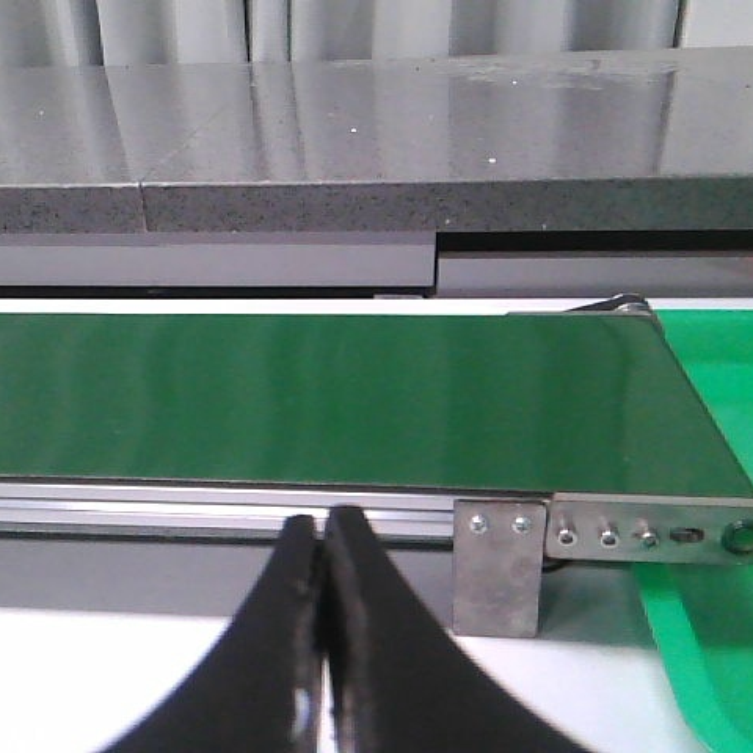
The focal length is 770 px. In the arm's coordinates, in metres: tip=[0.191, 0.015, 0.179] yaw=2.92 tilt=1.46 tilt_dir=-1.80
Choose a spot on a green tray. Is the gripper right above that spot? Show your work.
Green tray: pixel (738, 634)
Where the gripper would land: below the picture
Gap right in the picture ≈ 0.159 m
Gap up in the picture ≈ 0.137 m
Picture right, in the arm's axes = (cos(yaw), sin(yaw)) = (cos(2.92), sin(2.92)) = (-0.976, 0.220)
Picture up, in the arm's axes = (-sin(yaw), cos(yaw)) = (-0.220, -0.976)
Move = gap right * picture right + gap up * picture up = 0.159 * (-0.976, 0.220) + 0.137 * (-0.220, -0.976) = (-0.185, -0.099) m
Target = tip + move = (0.191, 0.015) + (-0.185, -0.099) = (0.006, -0.084) m
Length of the move = sqrt((-0.185)^2 + (-0.099)^2) = 0.210 m
Lined up (within 0.02 m)? 0.210 >= 0.02, so no
